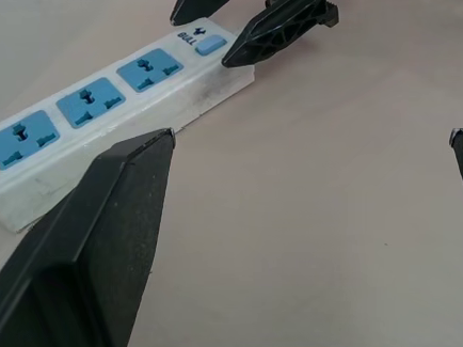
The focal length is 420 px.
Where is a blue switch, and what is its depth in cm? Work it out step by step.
Location: (213, 42)
Edge pixels: (197, 52), (222, 37)
Size in the image = sqrt((222 - 197)^2 + (52 - 37)^2) = 29 px
Physical size ≈ 2.0 cm
Depth = focal length * physical size / size in the image = 420 * 2.0 / 29 = 29.0 cm
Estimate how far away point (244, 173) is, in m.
0.255
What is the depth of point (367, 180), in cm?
24.1
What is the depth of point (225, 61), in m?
0.258
